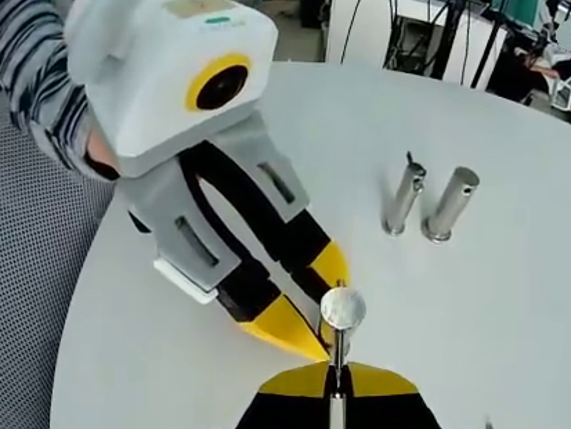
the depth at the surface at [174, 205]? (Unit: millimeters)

122 millimeters

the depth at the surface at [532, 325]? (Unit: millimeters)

156 millimeters

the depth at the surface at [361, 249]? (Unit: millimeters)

208 millimeters

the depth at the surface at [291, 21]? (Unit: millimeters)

3290 millimeters

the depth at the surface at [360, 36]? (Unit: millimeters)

1670 millimeters

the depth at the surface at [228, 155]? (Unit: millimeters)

143 millimeters

